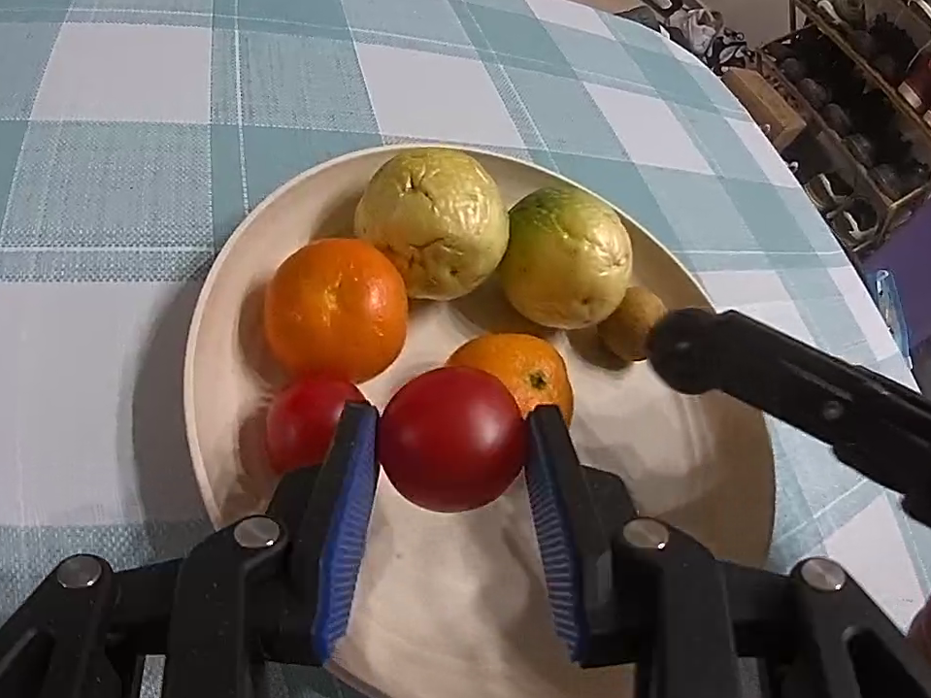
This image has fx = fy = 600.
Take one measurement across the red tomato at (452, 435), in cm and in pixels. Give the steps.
Physical size ≈ 3.0 cm
Edge pixels: (452, 367), (452, 511)
Size in the image = 511 - 367 = 144 px
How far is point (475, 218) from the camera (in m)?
0.20
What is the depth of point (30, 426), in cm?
15.0
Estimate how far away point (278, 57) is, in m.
0.31
